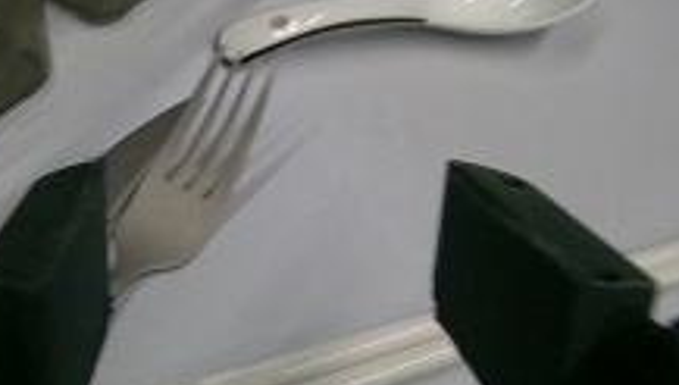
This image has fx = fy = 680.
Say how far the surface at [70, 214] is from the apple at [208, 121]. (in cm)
apple not found
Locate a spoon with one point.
[427, 1]
